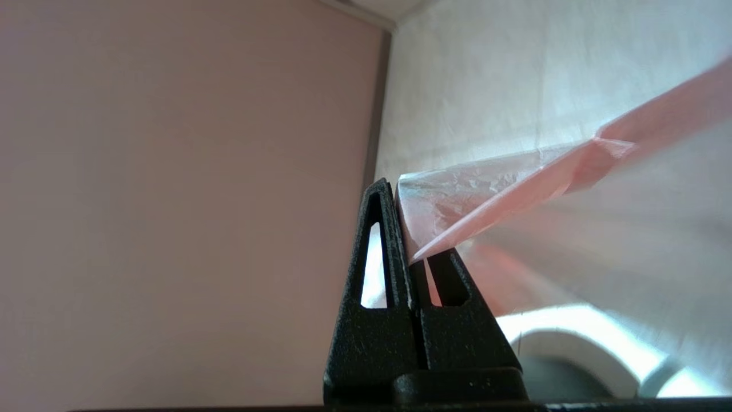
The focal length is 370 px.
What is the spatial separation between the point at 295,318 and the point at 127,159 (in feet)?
2.034

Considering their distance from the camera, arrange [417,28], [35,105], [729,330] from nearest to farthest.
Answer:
[729,330] < [35,105] < [417,28]

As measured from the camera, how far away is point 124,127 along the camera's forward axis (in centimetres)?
91.2

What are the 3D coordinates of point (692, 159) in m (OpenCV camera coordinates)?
(0.401, -0.055, 0.444)

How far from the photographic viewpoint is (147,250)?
0.926 meters

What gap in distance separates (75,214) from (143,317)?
0.948ft

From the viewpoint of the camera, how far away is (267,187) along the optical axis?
1078 millimetres

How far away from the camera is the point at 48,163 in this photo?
843mm

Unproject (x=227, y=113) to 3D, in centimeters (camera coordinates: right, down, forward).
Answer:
(-37.9, -25.5, 103.1)

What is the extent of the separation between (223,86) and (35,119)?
42.3 cm

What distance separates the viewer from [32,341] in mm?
817

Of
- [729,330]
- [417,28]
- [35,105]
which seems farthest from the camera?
[417,28]

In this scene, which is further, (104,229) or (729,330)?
(104,229)

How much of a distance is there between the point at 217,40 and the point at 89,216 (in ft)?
1.840

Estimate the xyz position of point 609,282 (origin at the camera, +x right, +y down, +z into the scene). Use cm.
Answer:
(34.2, 10.8, 50.7)

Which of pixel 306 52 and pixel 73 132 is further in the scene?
pixel 306 52

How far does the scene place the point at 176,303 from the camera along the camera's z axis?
3.124 feet

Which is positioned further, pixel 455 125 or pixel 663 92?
pixel 455 125

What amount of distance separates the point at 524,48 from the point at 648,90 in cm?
27.8

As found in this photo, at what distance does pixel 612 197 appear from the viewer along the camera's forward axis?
509mm

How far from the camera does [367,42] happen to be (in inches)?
49.26

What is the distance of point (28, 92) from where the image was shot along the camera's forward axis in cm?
83.1

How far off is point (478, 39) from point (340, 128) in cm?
50.6
